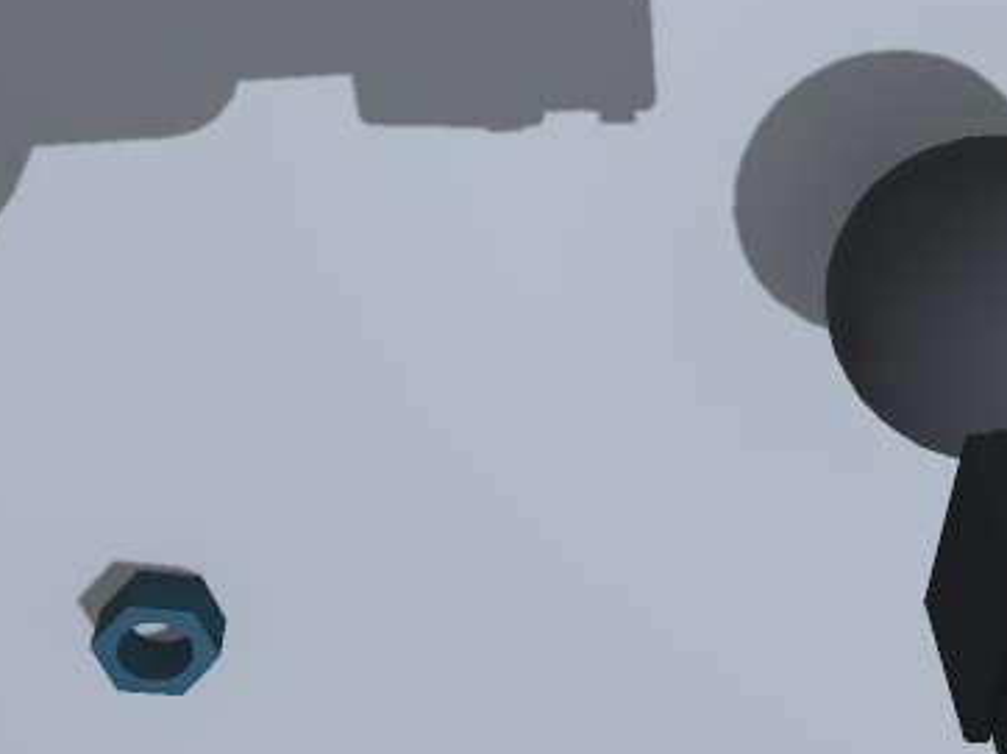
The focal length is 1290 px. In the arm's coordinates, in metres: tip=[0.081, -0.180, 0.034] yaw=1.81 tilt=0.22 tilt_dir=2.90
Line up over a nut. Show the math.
Nut: pixel (148, 655)
Where the gripper would land: (373, 188)
Error right in the picture ~ -0.039 m
Error up in the picture ~ -0.074 m
Picture right, in the arm's axes = (cos(yaw), sin(yaw)) = (cos(1.81), sin(1.81)) = (-0.237, 0.972)
Picture up, in the arm's axes = (-sin(yaw), cos(yaw)) = (-0.972, -0.237)
Move = error right * picture right + error up * picture up = -0.039 * (-0.237, 0.972) + (-0.074) * (-0.972, -0.237) = (0.081, -0.020) m
New position = tip + move = (0.081, -0.180) + (0.081, -0.020) = (0.162, -0.200) m
Distance to move = sqrt(0.081**2 + (-0.020)**2) = 0.083 m
Lined up already (within 0.02 m)? 0.083 >= 0.02, so no
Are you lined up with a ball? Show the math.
Ball: pixel (994, 293)
Where the gripper would land: (373, 188)
Error right in the picture ~ 0.072 m
Error up in the picture ~ -0.001 m
Picture right, in the arm's axes = (cos(yaw), sin(yaw)) = (cos(1.81), sin(1.81)) = (-0.237, 0.972)
Picture up, in the arm's axes = (-sin(yaw), cos(yaw)) = (-0.972, -0.237)
Move = error right * picture right + error up * picture up = 0.072 * (-0.237, 0.972) + (-0.001) * (-0.972, -0.237) = (-0.016, 0.070) m
New position = tip + move = (0.081, -0.180) + (-0.016, 0.070) = (0.065, -0.110) m
Distance to move = sqrt((-0.016)**2 + 0.070**2) = 0.072 m
Lined up (within 0.02 m)? 0.072 >= 0.02, so no
